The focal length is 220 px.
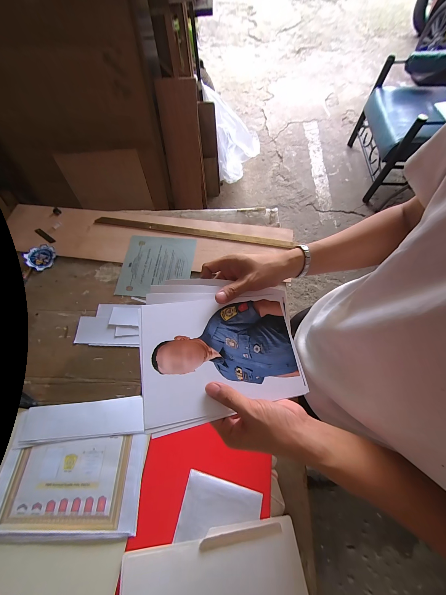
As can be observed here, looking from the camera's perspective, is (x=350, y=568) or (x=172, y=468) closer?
(x=172, y=468)

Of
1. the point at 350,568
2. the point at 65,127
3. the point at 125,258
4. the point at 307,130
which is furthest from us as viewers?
the point at 307,130

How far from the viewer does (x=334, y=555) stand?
97.4cm

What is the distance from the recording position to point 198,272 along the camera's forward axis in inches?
26.63

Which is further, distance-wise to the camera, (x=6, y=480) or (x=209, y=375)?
(x=6, y=480)

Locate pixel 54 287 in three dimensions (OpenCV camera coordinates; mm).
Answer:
(-520, -32, 677)

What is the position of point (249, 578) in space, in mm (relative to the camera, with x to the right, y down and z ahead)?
(47, 486, 381)

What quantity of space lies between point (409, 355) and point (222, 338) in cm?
20.3

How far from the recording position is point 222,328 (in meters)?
0.306

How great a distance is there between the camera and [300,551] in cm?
40.8

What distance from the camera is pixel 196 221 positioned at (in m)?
0.747

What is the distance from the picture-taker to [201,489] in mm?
437

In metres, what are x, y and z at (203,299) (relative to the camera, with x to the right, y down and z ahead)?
(-0.028, 0.004, 0.319)

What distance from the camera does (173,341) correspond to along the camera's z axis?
0.283m

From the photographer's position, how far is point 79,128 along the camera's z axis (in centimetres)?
126.7

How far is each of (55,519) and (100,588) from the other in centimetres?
14.5

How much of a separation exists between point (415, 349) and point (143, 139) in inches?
60.26

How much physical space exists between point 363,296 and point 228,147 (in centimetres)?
164.2

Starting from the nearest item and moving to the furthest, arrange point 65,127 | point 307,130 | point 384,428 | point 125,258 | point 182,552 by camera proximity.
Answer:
point 384,428
point 182,552
point 125,258
point 65,127
point 307,130

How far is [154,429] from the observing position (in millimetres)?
240

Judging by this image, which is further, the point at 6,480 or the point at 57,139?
the point at 57,139

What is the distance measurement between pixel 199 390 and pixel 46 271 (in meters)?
0.717

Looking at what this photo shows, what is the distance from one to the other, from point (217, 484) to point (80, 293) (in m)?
0.616
